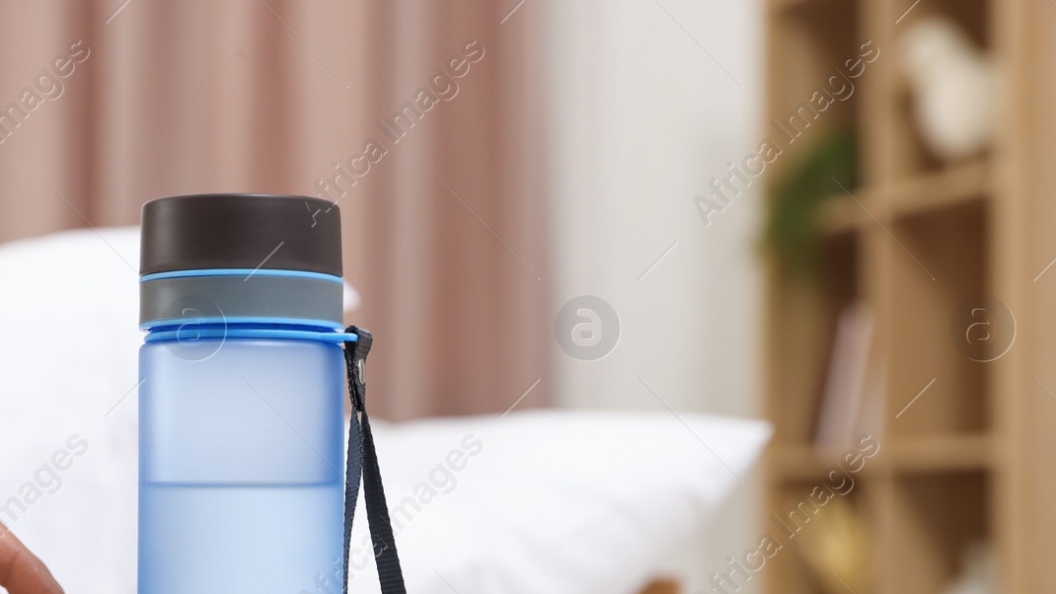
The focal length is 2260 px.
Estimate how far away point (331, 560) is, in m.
0.683
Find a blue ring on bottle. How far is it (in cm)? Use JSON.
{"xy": [245, 331], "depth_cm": 67.0}
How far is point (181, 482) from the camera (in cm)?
67.3
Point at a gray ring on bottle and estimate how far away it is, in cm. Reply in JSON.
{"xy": [243, 297], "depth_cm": 66.5}
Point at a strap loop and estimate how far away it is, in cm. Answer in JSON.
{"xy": [377, 540], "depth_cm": 69.9}
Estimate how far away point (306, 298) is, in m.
0.672
